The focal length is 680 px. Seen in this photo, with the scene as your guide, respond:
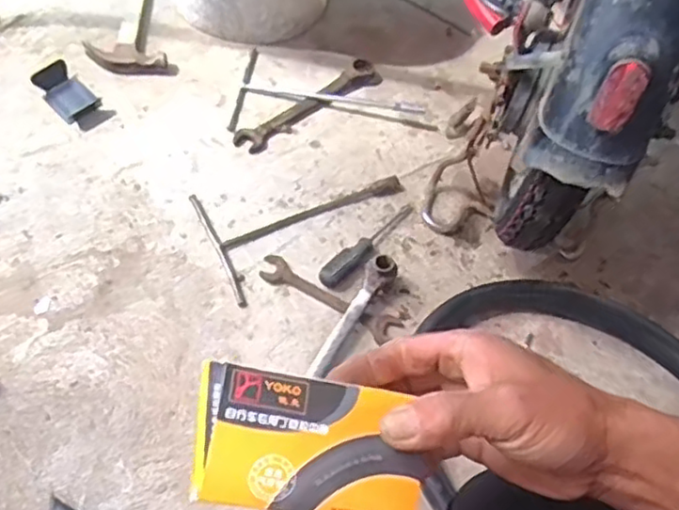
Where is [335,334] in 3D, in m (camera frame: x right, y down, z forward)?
(-0.005, 0.099, 0.833)

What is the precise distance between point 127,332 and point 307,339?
224 mm

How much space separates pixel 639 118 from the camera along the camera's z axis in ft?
2.085

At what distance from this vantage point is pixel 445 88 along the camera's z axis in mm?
1172

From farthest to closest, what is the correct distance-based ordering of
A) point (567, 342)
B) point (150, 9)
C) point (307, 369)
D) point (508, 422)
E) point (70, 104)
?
point (150, 9)
point (70, 104)
point (567, 342)
point (307, 369)
point (508, 422)

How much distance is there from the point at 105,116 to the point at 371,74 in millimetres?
424

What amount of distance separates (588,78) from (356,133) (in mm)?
492

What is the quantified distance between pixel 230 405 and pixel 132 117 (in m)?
0.823

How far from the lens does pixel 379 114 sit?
3.598 ft

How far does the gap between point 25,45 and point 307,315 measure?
68.0 centimetres

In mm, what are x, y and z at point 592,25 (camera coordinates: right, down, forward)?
(225, -203, 620)

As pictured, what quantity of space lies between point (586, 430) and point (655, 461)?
0.044m

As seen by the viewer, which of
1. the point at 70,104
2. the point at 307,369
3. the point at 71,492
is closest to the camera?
the point at 71,492

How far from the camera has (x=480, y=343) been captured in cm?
36.0

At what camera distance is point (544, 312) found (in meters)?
0.921

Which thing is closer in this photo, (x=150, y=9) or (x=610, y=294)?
(x=610, y=294)

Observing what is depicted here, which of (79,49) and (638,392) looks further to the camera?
(79,49)

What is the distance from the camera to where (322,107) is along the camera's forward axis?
1082mm

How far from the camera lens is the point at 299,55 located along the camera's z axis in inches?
45.36

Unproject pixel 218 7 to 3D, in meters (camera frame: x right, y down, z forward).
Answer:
(-0.194, -0.394, 1.108)

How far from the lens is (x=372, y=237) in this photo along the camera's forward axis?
943 mm

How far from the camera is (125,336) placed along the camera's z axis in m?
0.827

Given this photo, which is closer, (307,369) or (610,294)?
(307,369)
